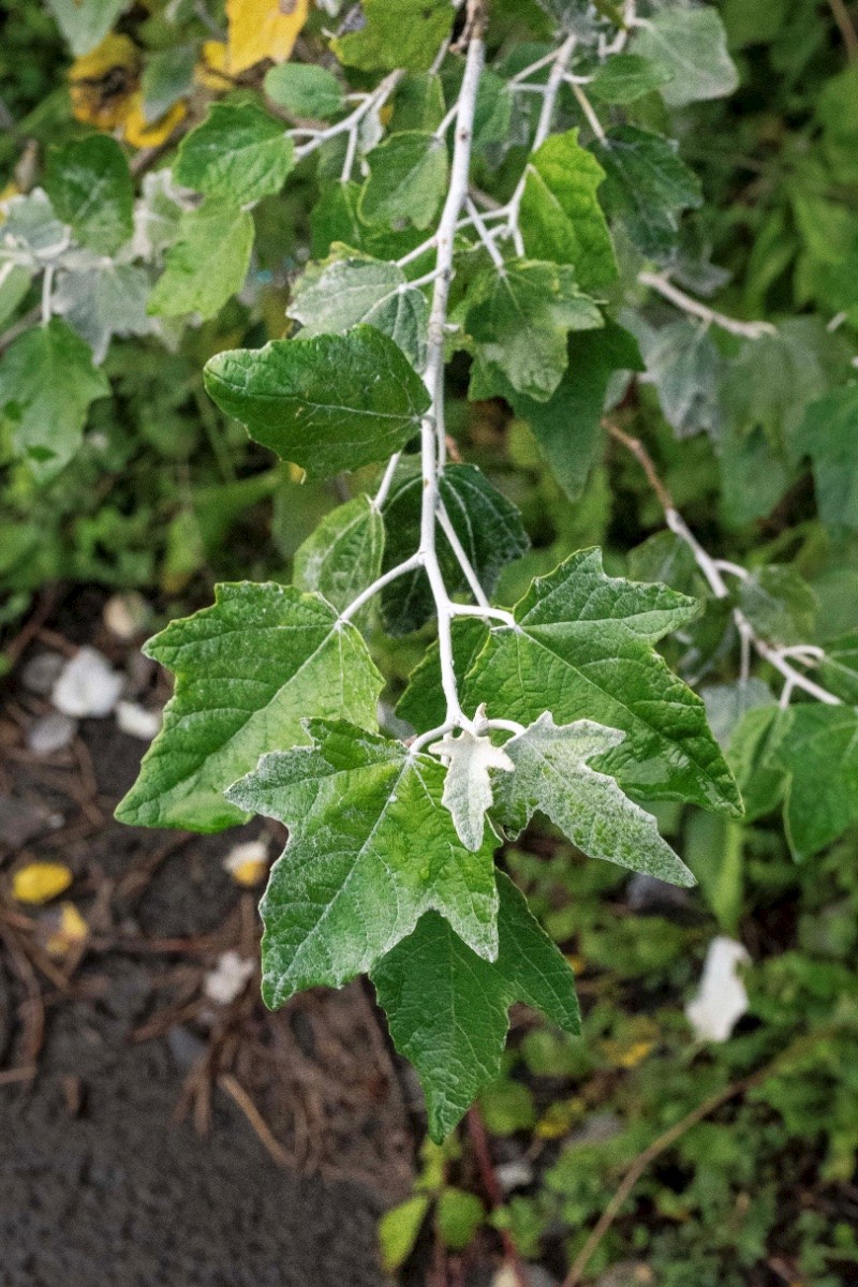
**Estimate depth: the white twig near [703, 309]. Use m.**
0.633 metres.

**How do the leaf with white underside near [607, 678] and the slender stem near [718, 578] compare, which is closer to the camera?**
The leaf with white underside.

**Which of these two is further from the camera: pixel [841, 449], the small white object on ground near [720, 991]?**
The small white object on ground near [720, 991].

